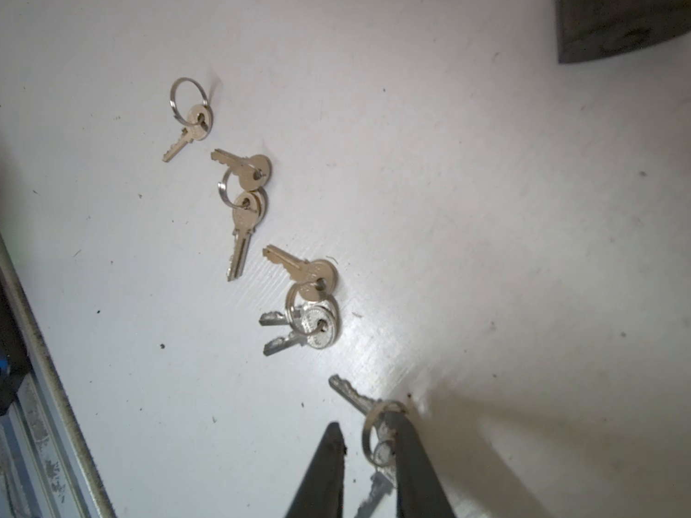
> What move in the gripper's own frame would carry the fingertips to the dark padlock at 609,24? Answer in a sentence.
In the end effector's own frame, reaching the dark padlock takes a move of 6.5 centimeters right, 10.3 centimeters up and 3.8 centimeters forward.
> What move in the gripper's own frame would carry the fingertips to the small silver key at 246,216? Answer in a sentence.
In the end effector's own frame, reaching the small silver key at 246,216 takes a move of 5.5 centimeters left, 4.1 centimeters up and 7.5 centimeters forward.
